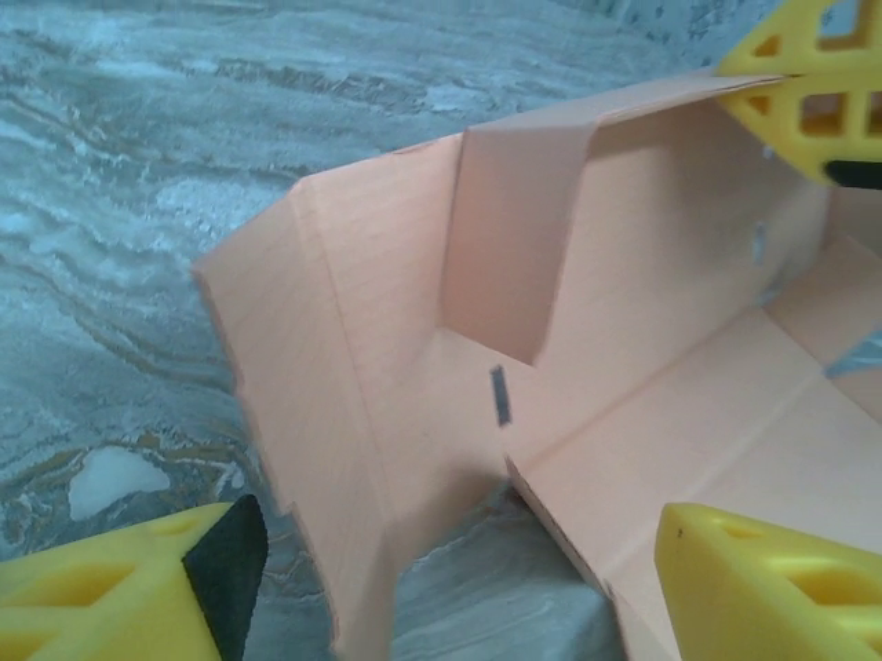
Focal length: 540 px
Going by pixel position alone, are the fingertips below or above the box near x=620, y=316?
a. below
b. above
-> a.
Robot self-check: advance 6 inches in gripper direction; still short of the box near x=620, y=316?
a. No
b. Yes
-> a.
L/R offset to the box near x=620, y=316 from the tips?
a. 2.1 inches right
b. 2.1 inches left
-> a.
